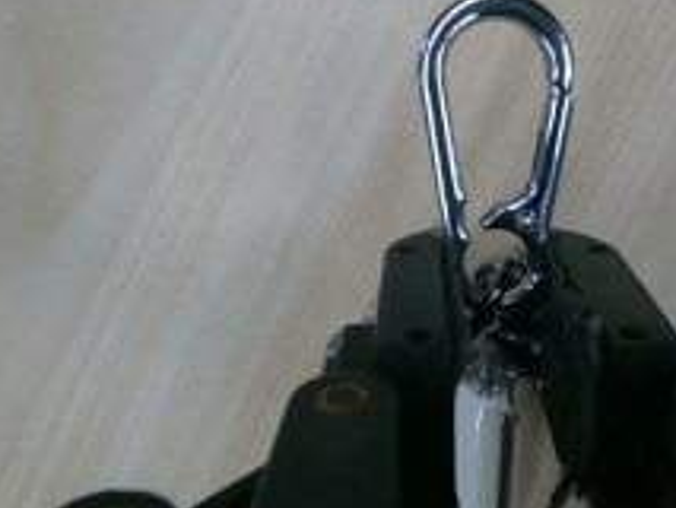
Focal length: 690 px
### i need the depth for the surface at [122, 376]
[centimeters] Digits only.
15.9

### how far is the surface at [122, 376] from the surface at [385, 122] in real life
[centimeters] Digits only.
8.0

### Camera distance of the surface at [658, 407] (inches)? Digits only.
2.9

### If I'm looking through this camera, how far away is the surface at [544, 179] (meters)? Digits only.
0.111

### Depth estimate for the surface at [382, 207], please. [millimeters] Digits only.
142

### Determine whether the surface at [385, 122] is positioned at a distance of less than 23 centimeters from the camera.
Yes

